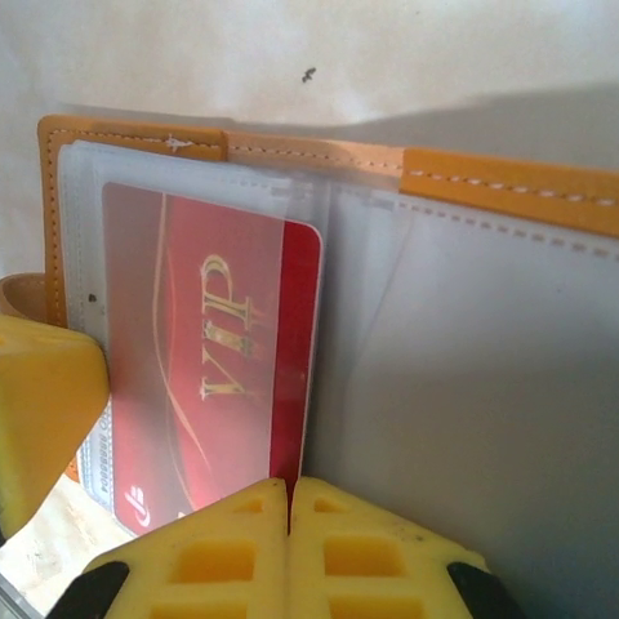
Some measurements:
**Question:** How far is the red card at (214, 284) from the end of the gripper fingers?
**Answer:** 4.3 cm

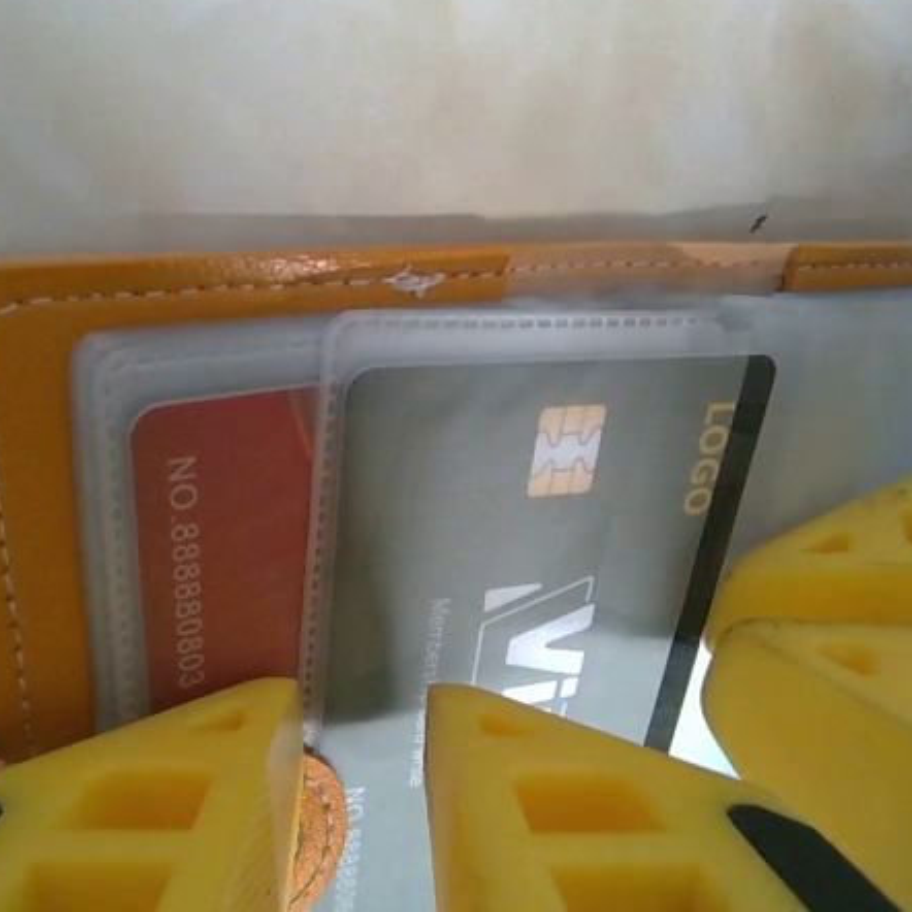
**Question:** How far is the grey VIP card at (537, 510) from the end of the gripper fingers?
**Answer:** 3.2 cm

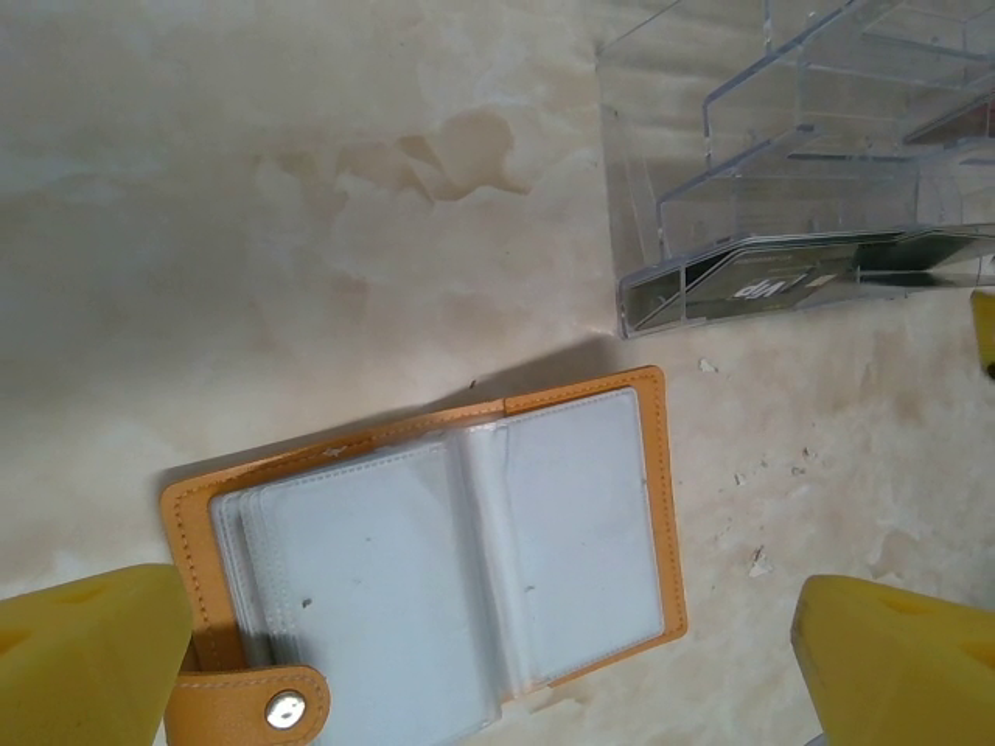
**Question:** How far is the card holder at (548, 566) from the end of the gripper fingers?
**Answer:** 11.5 cm

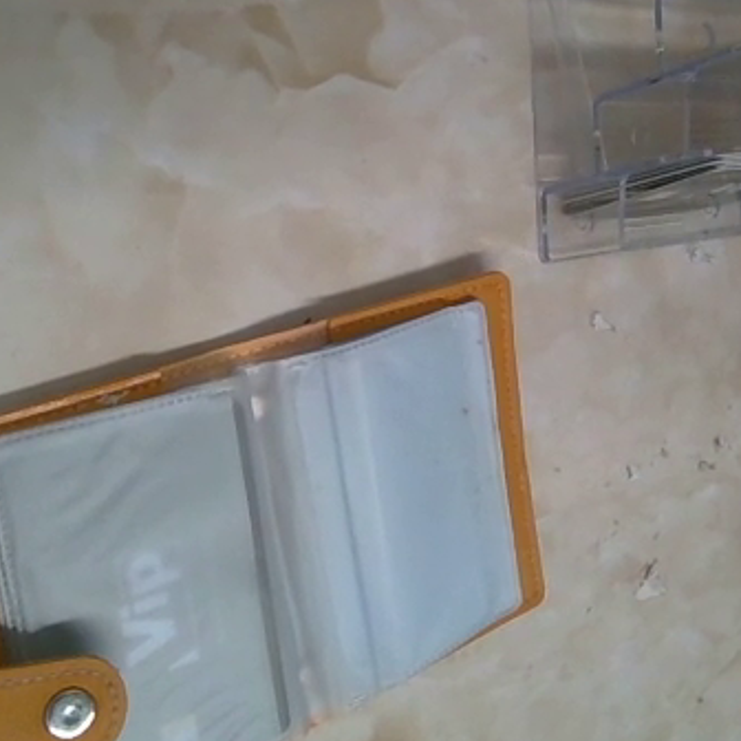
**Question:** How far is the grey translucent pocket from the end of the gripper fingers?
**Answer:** 11.9 cm

